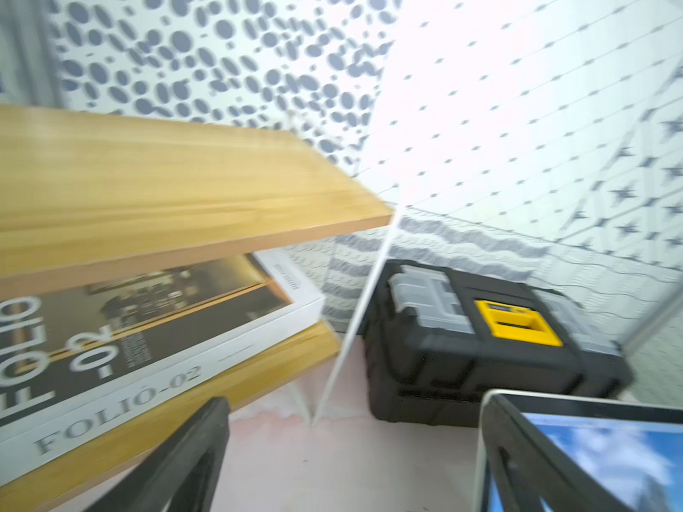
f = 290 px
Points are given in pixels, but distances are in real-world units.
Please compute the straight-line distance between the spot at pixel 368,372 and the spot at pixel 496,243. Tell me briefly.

326 mm

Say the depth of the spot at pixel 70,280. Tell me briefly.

It's about 130 mm away.

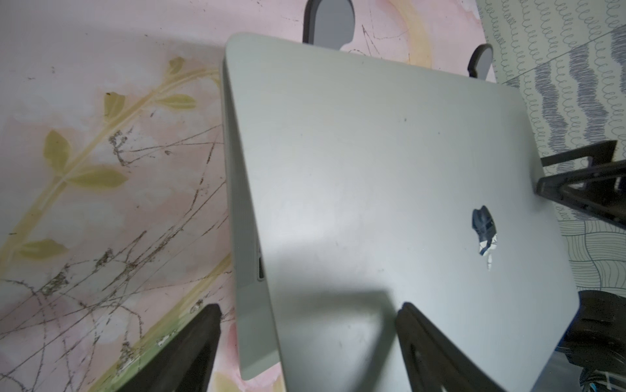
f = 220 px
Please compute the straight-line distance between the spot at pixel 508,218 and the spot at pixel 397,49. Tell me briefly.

296 mm

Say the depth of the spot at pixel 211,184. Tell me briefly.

It's about 189 mm away.

